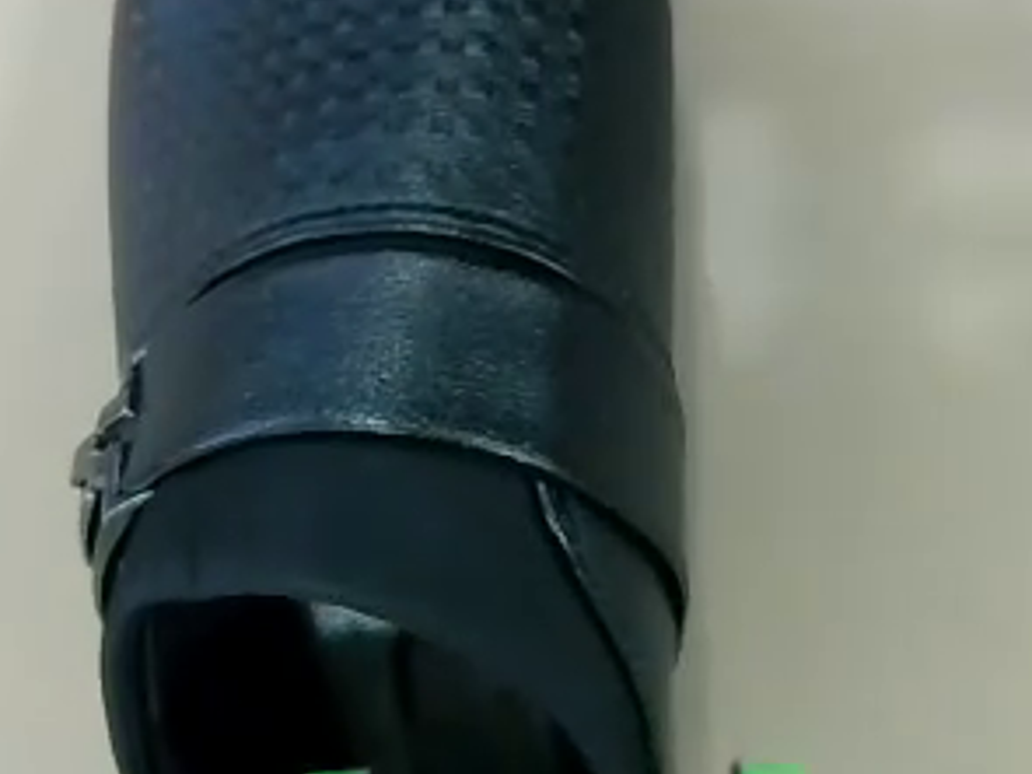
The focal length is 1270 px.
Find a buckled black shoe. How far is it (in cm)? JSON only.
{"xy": [379, 471], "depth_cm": 12.0}
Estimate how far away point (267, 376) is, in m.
0.125
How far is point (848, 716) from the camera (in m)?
0.226
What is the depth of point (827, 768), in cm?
22.9
